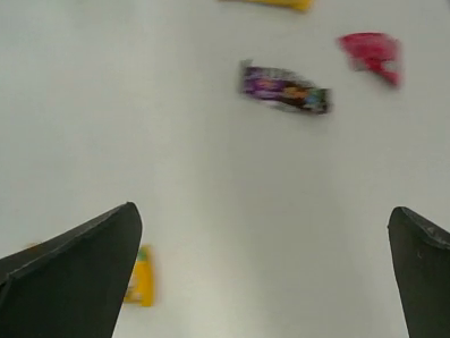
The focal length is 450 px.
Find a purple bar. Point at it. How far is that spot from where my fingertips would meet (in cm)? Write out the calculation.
Where the fingertips would meet: pixel (263, 217), depth ≈ 14.9 cm
Purple bar: pixel (283, 89), depth ≈ 56.2 cm
Forward = object depth − fingertip depth = 56.2 − 14.9 = 41.3 cm
Right of the fingertips ≈ 0.8 cm
Down from the fingertips ≈ -11.6 cm
Total distance = √(forward² + right² + down²) = √(41.3² + 0.8² + (-11.6)²) = 42.9 cm
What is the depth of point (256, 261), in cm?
50.9
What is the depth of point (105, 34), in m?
0.554
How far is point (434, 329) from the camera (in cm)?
10.9
